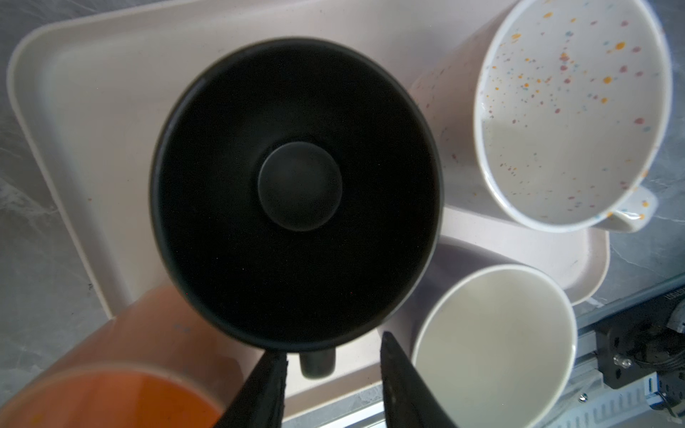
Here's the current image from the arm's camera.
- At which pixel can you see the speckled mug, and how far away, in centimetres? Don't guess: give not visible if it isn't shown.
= (568, 111), 12.7 cm
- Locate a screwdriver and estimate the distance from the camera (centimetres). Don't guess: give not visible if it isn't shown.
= not visible
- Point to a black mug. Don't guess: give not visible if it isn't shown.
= (297, 186)
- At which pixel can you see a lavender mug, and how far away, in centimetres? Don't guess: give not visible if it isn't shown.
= (493, 345), 15.2 cm
